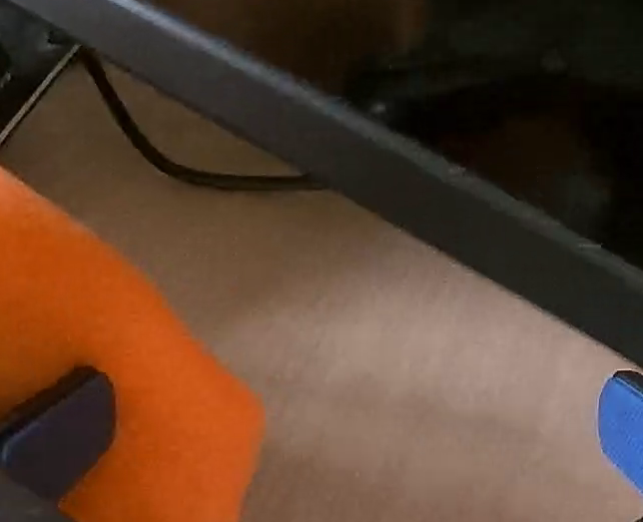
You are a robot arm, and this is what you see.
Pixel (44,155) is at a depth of 0.274 m.
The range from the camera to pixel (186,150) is 0.302 m.
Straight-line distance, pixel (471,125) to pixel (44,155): 0.181 m.
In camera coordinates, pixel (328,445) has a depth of 0.224 m.
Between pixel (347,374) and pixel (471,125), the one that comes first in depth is pixel (471,125).
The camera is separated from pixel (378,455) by 0.225 m.
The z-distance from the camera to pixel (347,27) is 0.166 m.
